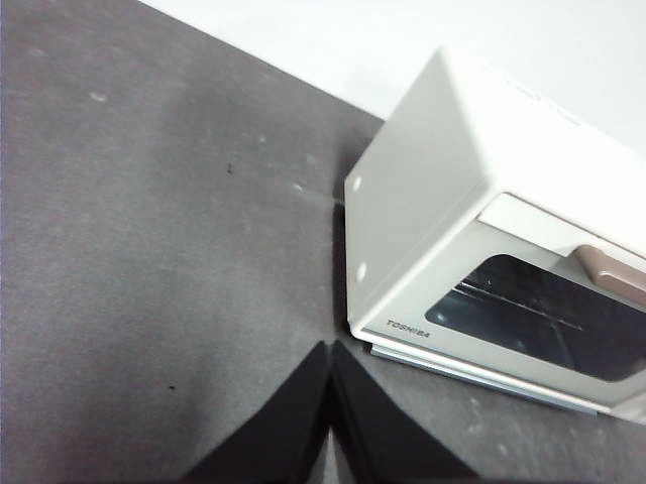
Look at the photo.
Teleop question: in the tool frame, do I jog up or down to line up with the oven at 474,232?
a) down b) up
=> a)
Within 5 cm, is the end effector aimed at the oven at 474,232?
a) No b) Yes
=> a)
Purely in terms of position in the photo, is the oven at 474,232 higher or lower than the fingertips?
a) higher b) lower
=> a)
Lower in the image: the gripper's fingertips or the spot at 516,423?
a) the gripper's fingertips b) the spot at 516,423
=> b)
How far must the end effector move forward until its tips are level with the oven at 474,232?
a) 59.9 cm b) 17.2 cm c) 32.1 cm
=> b)
